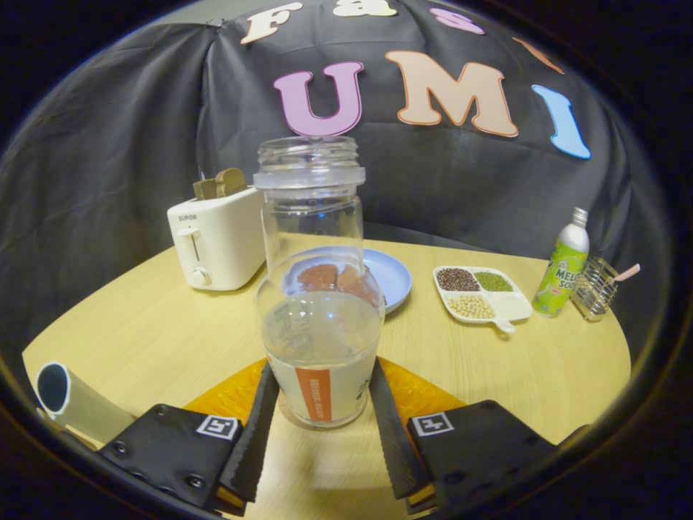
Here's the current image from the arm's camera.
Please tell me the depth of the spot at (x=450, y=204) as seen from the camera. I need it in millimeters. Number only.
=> 600
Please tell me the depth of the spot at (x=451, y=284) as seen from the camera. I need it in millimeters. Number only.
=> 347
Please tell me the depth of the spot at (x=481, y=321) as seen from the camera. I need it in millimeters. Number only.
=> 269
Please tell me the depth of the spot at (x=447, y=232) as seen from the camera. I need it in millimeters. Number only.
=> 647
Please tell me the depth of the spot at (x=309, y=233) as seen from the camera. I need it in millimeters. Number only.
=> 81
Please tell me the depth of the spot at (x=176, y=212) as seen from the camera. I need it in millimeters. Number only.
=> 293
